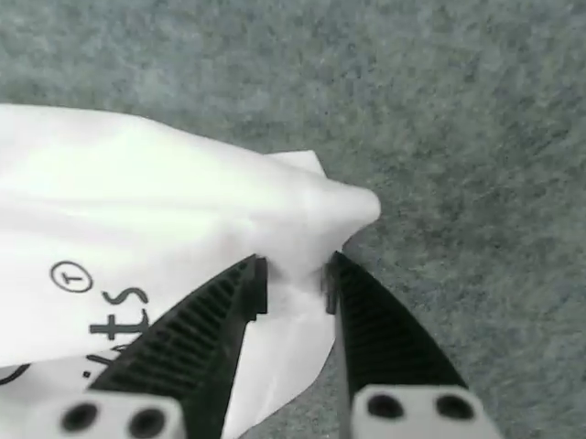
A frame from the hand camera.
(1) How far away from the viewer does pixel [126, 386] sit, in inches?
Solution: 3.2
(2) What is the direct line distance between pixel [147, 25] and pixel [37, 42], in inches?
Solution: 1.2
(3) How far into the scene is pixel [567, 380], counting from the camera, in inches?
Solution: 6.0
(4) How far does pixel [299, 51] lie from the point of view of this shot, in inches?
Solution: 4.1
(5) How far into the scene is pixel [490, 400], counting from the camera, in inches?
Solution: 6.3
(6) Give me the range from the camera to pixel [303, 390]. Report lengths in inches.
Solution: 6.3
